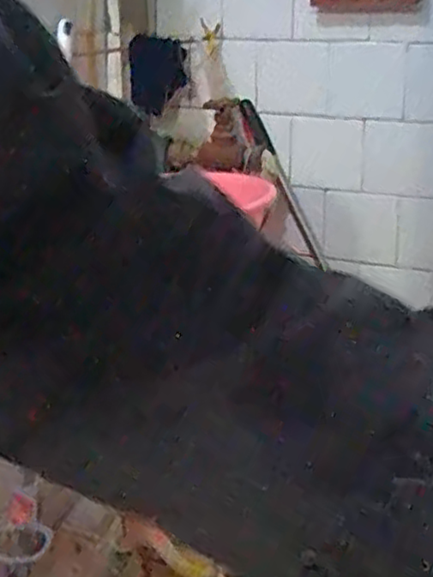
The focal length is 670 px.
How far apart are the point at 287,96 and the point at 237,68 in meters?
0.13

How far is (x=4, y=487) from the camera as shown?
1196 mm

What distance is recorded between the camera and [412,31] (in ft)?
4.08

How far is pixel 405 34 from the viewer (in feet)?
4.13

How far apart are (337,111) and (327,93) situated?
57 millimetres

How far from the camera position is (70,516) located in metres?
1.19

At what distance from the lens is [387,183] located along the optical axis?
155.5 cm

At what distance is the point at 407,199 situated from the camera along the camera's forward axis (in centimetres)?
147.9

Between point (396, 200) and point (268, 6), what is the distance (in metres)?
0.51

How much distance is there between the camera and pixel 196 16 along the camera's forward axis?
1.46 m

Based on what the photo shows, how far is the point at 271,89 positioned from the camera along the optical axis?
143.4cm

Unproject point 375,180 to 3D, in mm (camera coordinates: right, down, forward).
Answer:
(374, -256, 1563)

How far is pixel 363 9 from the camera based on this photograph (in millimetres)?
1231

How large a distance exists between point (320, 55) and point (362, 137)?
0.23 metres

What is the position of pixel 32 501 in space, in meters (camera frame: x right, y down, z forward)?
(-0.310, 0.351, 1.198)

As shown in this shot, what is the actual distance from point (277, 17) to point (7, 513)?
109.2 centimetres

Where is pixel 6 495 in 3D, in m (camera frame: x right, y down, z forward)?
(-0.354, 0.340, 1.198)

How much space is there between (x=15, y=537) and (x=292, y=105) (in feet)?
3.22
